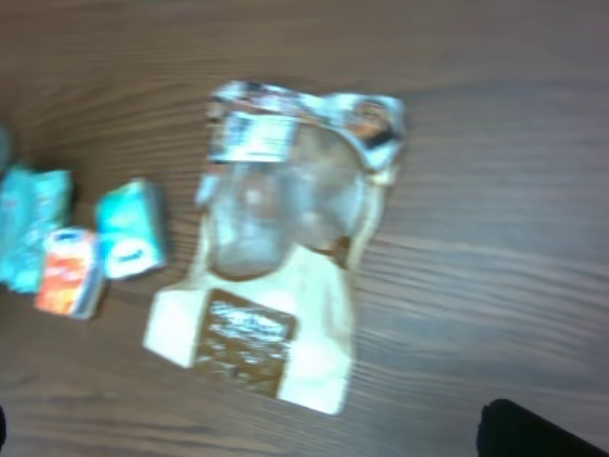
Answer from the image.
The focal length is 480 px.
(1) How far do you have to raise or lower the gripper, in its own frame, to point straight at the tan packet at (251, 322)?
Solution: down: 0.115 m
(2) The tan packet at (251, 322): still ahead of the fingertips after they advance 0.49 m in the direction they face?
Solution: no
